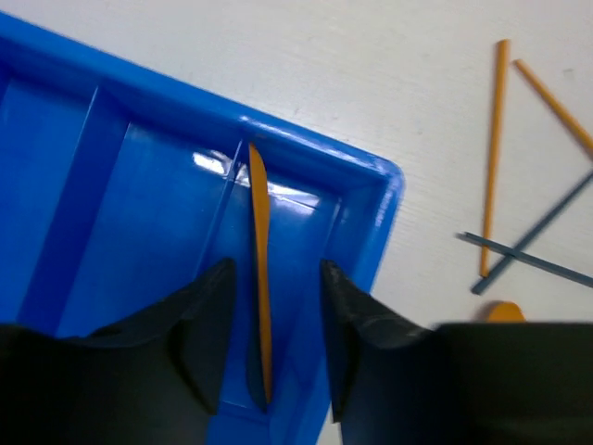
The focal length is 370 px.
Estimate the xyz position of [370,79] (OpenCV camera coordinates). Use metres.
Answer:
(0.062, -0.112, 0.276)

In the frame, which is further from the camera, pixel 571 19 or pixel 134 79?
pixel 571 19

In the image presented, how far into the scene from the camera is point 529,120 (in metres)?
0.294

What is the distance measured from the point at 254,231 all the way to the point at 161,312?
170mm

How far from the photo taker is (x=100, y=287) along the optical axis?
0.254m

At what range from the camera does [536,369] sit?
3.2cm

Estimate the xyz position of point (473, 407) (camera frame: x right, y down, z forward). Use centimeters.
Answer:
(1.5, 1.5, 3.0)

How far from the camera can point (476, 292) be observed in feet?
0.950

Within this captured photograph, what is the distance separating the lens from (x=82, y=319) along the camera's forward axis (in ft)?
0.830

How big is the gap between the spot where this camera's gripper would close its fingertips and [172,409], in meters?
0.080

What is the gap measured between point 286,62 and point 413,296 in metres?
0.204

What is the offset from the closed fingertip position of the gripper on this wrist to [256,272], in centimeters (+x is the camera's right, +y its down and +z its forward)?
(-1.9, 1.6, 11.1)

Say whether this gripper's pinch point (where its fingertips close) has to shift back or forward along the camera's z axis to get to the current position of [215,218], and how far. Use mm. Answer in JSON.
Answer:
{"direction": "forward", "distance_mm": 106}

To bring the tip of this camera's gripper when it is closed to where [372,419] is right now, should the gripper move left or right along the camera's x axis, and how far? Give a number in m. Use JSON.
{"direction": "right", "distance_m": 0.020}

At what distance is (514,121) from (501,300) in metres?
0.146

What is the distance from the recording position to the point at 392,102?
0.279m

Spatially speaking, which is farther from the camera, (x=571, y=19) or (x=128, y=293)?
(x=571, y=19)

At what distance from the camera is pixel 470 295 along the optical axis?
29.3 centimetres

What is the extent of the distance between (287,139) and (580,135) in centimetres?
26.7

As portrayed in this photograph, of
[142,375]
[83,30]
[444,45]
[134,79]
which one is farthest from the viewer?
[444,45]

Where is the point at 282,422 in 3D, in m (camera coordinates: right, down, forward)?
(-0.005, 0.124, 0.228)

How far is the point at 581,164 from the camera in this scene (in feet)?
0.987

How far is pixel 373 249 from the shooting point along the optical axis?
7.70 inches

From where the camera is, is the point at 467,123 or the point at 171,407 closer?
the point at 171,407

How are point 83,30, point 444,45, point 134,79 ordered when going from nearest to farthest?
point 134,79 → point 83,30 → point 444,45

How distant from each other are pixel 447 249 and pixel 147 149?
0.239 m

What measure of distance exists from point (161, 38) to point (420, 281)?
0.870 ft
